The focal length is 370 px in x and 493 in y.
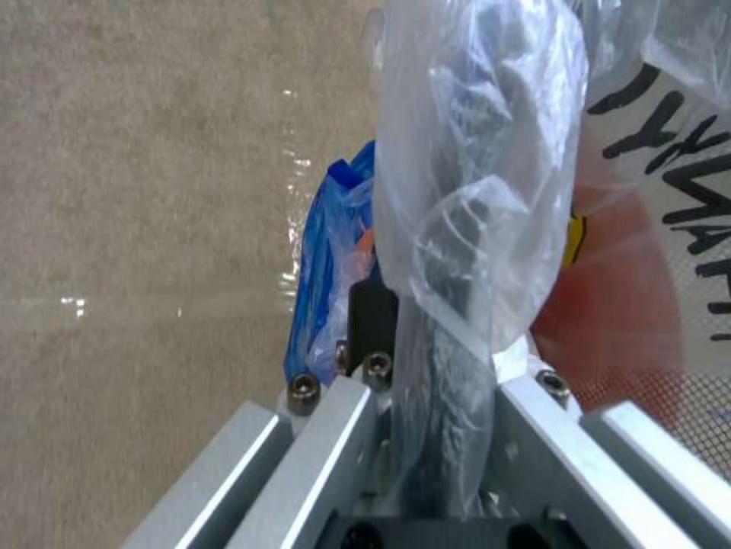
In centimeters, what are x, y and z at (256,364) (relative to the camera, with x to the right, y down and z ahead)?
(-13.0, 8.1, 44.6)

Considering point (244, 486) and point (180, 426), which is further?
point (180, 426)

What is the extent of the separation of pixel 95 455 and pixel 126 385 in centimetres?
5.5

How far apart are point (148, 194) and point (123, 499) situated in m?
0.270

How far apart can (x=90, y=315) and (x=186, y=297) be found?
0.096 metres

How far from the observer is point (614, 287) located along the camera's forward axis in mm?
242

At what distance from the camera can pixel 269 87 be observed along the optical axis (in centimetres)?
61.5

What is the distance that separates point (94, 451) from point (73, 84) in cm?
37.4

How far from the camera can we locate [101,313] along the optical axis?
1.339 ft

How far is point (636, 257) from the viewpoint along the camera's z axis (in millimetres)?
224

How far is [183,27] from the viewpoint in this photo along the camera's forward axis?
59.6 centimetres

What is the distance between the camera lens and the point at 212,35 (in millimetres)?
611

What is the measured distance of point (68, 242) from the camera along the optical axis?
422 millimetres

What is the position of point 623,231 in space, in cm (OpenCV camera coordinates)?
(15.5, -1.9, 22.1)

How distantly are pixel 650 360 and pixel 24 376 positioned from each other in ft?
1.778

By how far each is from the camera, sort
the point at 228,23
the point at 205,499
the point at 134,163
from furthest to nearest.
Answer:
the point at 228,23 > the point at 134,163 > the point at 205,499

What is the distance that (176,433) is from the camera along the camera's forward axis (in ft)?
1.293

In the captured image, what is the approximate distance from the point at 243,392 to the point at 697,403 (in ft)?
1.319

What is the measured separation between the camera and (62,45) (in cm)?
51.5

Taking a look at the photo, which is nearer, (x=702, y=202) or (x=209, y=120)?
(x=702, y=202)

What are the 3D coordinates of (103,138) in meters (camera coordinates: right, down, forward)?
(-0.344, -0.133, 0.484)

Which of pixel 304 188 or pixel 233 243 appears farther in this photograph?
pixel 304 188

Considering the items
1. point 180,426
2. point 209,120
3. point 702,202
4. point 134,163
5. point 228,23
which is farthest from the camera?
point 228,23
